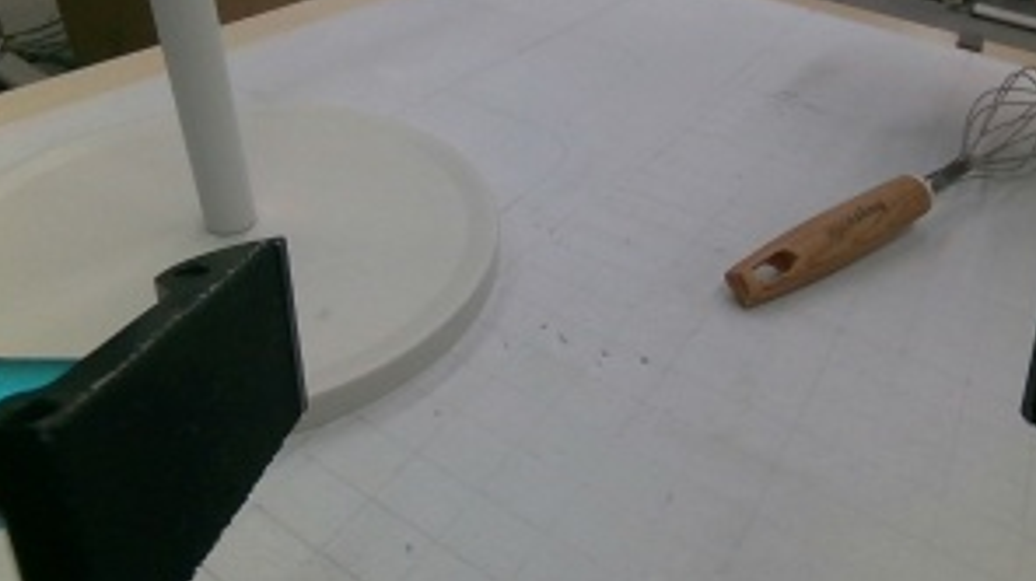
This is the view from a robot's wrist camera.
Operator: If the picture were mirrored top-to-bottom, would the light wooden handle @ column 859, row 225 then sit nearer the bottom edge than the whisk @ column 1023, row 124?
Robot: no
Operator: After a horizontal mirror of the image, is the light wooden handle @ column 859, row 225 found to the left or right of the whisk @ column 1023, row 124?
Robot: right
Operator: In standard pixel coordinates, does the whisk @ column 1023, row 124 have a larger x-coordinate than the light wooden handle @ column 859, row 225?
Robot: yes
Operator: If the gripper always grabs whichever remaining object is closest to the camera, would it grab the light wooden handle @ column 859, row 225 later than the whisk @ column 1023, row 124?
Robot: no
